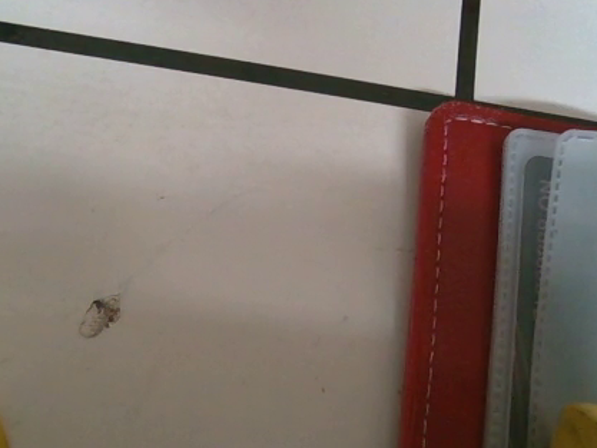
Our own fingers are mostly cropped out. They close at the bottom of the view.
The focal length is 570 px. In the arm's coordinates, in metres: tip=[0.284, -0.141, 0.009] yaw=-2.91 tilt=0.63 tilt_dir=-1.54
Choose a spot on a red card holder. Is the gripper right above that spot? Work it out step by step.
Red card holder: pixel (448, 337)
Spot straight below the gripper: (270, 424)
Offset right in the picture ≈ 0.031 m
Offset up in the picture ≈ 0.015 m
Picture right, in the arm's axes = (cos(yaw), sin(yaw)) = (cos(-2.91), sin(-2.91)) = (-0.973, -0.230)
Picture up, in the arm's axes = (-sin(yaw), cos(yaw)) = (0.230, -0.973)
Move = offset right · picture right + offset up · picture up = 0.031 · (-0.973, -0.230) + 0.015 · (0.230, -0.973) = (-0.027, -0.022) m
Goal = tip + move = (0.284, -0.141) + (-0.027, -0.022) = (0.257, -0.163) m
Length of the move = √((-0.027)² + (-0.022)²) = 0.035 m
Lined up (within 0.02 m)? 0.035 ≥ 0.02, so no
